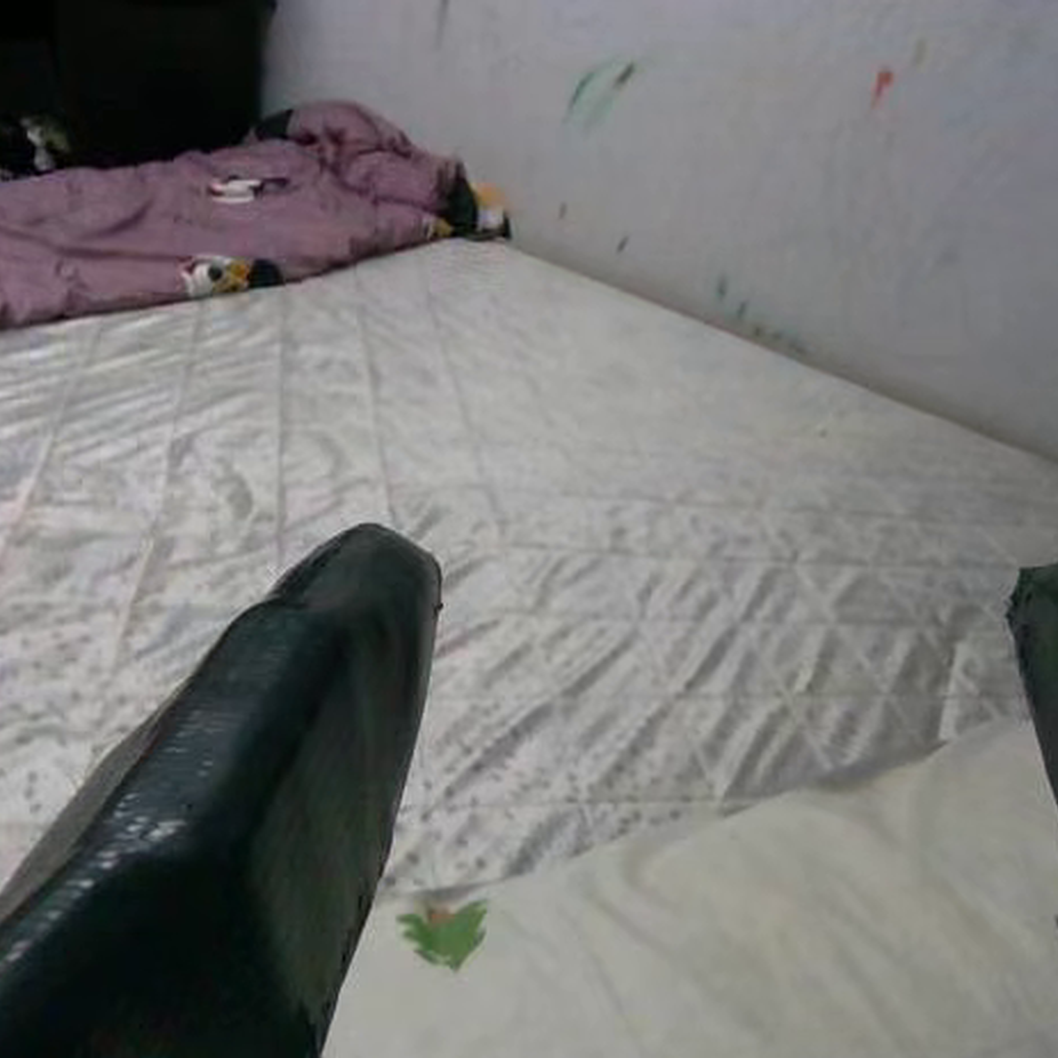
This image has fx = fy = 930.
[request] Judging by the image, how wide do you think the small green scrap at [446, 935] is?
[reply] 3.2 centimeters.
